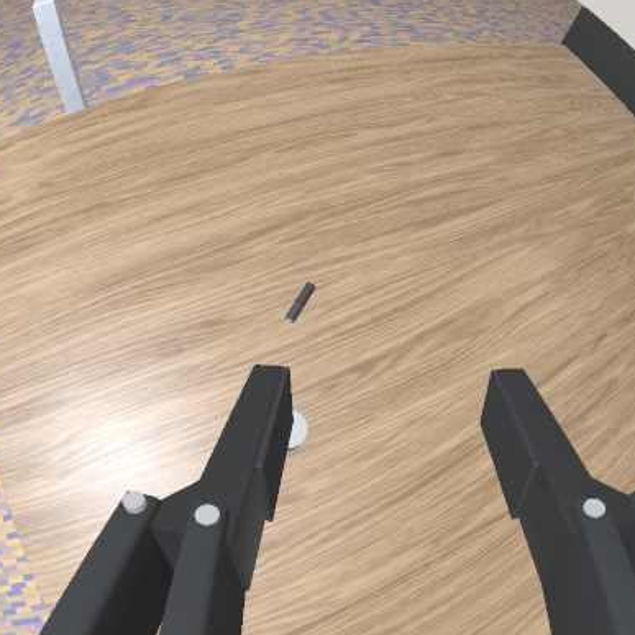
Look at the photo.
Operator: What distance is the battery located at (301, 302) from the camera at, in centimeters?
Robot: 41.3
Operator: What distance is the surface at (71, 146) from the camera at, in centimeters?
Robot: 46.7
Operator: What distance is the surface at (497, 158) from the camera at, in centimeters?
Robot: 54.1
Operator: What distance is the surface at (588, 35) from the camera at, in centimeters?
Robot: 67.7
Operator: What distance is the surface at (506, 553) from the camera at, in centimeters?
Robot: 34.5
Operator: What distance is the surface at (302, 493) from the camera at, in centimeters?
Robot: 35.6
